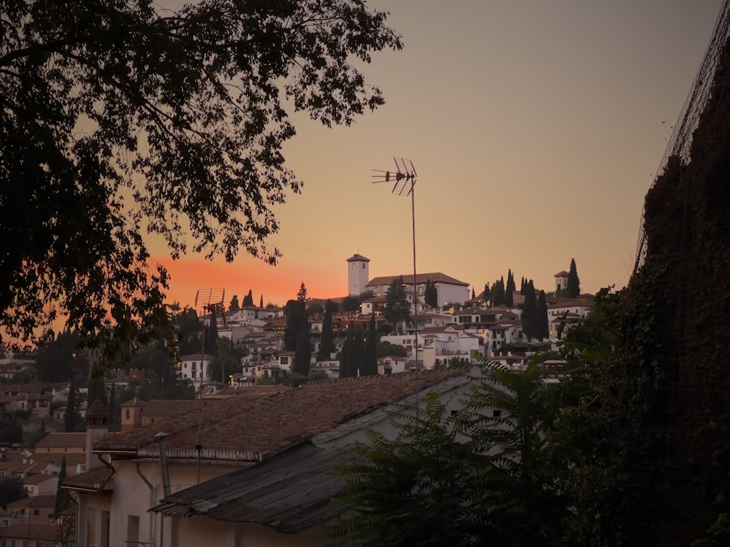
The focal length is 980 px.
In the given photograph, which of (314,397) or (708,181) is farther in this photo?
(314,397)

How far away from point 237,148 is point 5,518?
204 ft

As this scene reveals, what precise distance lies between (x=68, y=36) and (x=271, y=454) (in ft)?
22.8

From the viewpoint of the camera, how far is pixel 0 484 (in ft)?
259

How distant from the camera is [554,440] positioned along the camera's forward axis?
9094mm

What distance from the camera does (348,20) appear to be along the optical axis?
36.5 feet

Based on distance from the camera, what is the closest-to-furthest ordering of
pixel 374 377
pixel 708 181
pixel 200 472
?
pixel 708 181, pixel 200 472, pixel 374 377

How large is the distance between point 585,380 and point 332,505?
3212mm

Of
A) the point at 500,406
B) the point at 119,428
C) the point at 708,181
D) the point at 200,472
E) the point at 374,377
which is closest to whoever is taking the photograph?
the point at 708,181

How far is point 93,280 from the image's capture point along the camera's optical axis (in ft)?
35.0

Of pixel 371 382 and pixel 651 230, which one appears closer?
pixel 651 230

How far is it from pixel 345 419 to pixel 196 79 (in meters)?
6.13

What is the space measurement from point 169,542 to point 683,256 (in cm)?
1108

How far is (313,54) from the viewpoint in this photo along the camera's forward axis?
36.3ft

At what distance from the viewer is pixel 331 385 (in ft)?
64.6

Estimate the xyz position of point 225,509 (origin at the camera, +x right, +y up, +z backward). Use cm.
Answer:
(-177, -299, -1246)

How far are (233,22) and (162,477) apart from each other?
8.65 metres

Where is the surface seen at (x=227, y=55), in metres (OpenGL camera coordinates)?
(-1.50, 2.38, -10.72)

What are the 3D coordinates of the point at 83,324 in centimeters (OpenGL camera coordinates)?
(-315, -57, -1102)

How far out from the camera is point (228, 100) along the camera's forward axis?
37.1 ft

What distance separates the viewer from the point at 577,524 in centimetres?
812

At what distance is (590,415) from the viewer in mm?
8500

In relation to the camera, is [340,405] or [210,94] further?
[340,405]
